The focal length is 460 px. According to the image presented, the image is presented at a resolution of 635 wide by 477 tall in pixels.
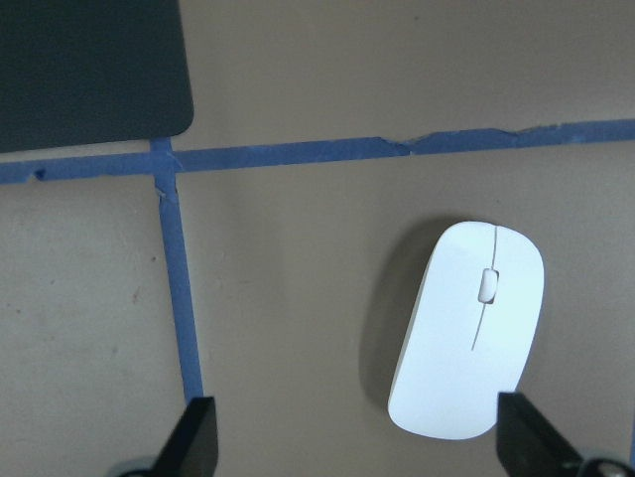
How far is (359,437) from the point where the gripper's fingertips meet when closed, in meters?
0.099

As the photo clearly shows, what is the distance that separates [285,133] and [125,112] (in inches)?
2.86

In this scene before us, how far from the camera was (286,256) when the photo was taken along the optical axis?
0.224 metres

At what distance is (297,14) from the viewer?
7.95 inches

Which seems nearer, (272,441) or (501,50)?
(501,50)

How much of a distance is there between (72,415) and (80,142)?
5.56 inches

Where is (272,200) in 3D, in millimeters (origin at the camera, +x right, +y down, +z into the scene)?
(-24, -17, 218)

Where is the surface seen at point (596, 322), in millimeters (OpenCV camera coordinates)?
(141, 45, 235)

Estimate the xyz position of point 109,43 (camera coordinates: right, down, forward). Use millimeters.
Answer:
(-94, -85, 201)

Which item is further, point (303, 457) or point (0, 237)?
point (303, 457)

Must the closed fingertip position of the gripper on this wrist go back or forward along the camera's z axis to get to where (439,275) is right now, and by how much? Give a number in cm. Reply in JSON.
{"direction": "forward", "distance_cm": 4.8}

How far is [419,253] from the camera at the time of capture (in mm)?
225

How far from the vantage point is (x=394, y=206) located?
0.722 ft

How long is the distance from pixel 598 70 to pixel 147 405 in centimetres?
27.5

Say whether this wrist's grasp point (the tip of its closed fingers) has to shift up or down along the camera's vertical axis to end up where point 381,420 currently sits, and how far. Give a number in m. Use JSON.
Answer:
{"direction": "down", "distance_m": 0.038}

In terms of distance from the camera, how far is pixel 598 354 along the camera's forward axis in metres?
0.239

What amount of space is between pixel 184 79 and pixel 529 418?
188 mm

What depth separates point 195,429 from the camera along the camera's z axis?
12.4cm

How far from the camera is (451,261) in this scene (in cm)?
20.8

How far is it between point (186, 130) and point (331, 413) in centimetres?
16.1

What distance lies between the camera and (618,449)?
0.251 m

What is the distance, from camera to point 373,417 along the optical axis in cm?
24.3

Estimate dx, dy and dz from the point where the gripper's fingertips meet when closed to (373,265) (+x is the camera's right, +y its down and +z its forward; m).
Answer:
(0.014, -0.045, 0.066)

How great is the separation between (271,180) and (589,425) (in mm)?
215
